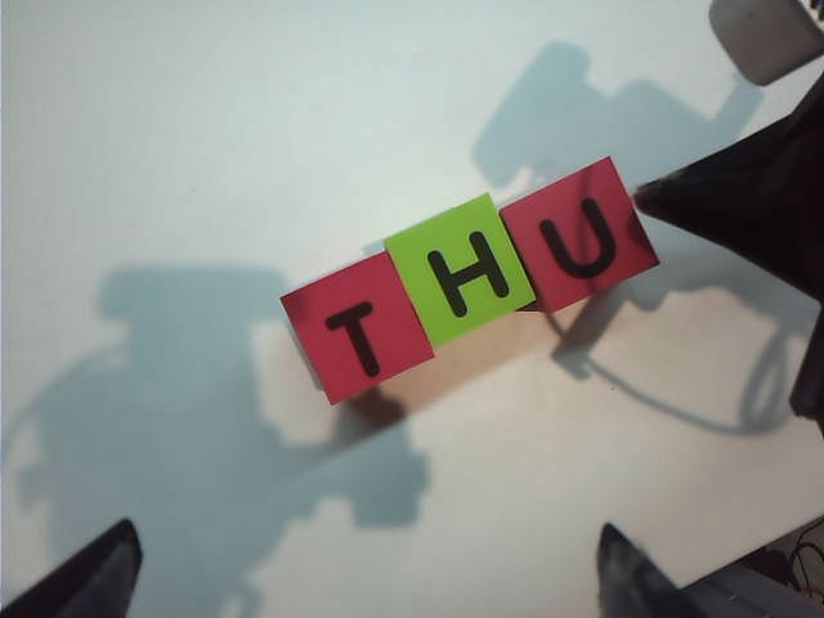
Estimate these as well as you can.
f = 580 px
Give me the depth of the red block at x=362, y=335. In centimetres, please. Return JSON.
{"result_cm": 24.8}

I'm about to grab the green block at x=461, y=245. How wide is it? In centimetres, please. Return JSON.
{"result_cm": 4.9}

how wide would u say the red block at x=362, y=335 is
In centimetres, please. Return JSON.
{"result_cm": 4.8}

